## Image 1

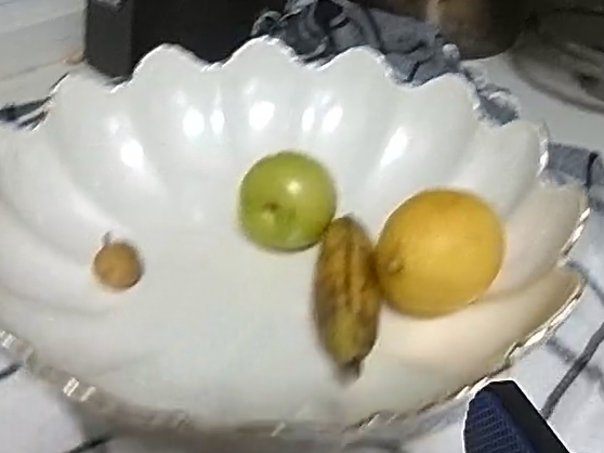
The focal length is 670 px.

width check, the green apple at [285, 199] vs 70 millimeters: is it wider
No.
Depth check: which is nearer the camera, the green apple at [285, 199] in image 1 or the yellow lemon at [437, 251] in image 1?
The yellow lemon.
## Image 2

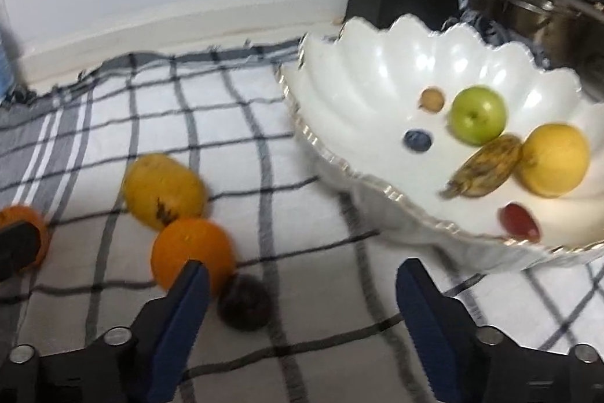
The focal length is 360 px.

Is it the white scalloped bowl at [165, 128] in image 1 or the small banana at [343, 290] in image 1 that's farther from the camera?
The white scalloped bowl.
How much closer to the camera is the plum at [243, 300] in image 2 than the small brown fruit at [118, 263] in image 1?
149 millimeters.
